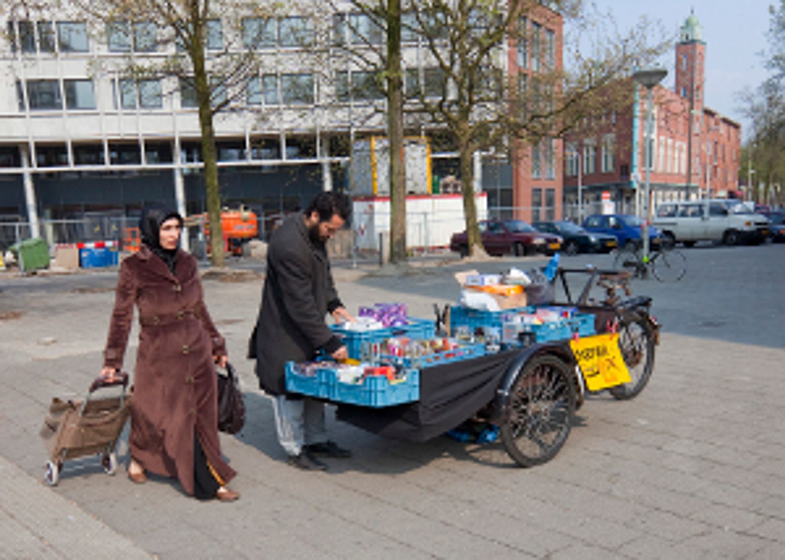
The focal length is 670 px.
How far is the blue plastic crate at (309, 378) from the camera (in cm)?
429.7
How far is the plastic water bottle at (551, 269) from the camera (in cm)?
573.4
